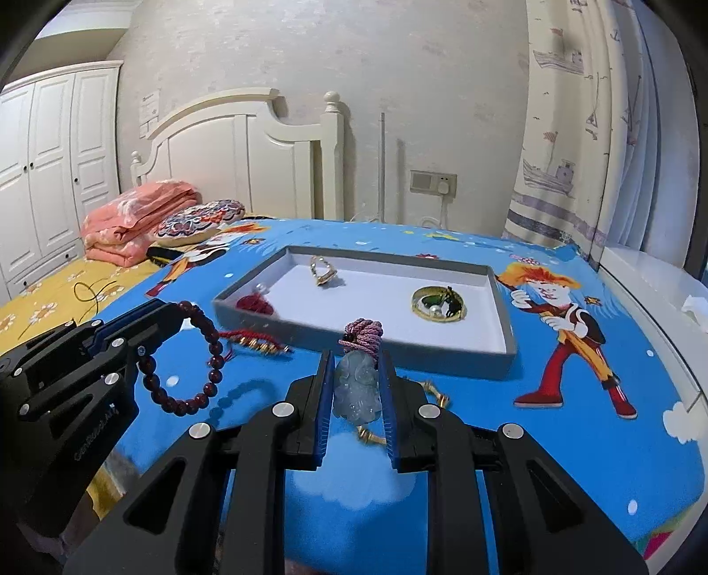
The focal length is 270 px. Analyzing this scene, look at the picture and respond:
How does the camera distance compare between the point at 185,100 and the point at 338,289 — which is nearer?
the point at 338,289

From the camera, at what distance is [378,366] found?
0.392 feet

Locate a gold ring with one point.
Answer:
(323, 270)

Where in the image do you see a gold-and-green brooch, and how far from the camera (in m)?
(438, 303), 0.298 m

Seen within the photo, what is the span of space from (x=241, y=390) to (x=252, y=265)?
0.263 meters

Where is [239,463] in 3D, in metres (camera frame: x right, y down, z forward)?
(-0.029, 0.042, 0.053)

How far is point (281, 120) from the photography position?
3.217 ft

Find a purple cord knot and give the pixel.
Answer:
[364, 334]

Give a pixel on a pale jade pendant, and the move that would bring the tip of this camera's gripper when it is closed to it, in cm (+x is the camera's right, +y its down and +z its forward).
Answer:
(358, 389), offset (0.0, 0.5, -1.8)

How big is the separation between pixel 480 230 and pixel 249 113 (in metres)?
1.098

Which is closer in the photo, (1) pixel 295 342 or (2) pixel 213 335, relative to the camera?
(2) pixel 213 335

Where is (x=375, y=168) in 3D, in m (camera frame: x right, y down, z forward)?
(0.074, -0.481, 0.984)

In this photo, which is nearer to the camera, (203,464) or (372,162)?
(203,464)

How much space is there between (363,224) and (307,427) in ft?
1.794

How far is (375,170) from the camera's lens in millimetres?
986

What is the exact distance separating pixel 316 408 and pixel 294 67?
1.275 m

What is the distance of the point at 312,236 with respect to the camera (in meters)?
0.521

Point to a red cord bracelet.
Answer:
[252,343]

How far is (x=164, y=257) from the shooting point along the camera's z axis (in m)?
0.790

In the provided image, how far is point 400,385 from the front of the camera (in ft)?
0.309

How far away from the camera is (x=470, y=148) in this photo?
836mm

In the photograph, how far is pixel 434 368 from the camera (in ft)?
0.696
